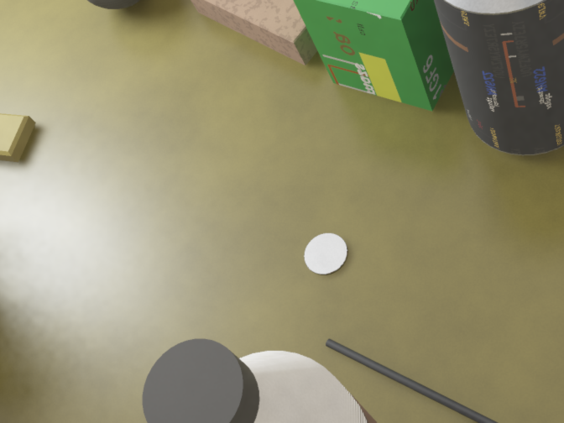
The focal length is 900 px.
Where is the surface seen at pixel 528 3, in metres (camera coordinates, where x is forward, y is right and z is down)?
(0.361, 0.098, -0.083)

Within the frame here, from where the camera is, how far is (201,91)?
0.56 metres

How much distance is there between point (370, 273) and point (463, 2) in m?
0.15

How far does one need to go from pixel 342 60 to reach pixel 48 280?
0.21m

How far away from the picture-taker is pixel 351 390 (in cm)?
43.7

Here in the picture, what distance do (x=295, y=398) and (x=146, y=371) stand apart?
0.725 feet

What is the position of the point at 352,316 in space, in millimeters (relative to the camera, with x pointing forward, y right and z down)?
(454, 35, 53)

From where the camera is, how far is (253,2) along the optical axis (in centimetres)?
54.3

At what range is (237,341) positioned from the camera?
46.9 cm

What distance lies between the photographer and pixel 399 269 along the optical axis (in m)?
0.46

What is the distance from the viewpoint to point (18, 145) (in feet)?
1.89

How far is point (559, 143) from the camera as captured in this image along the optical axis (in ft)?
1.48

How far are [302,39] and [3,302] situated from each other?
0.23 metres

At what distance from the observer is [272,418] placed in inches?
10.31

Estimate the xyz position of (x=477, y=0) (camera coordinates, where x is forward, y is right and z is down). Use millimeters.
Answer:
(366, 79, -85)

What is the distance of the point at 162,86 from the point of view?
1.865 feet
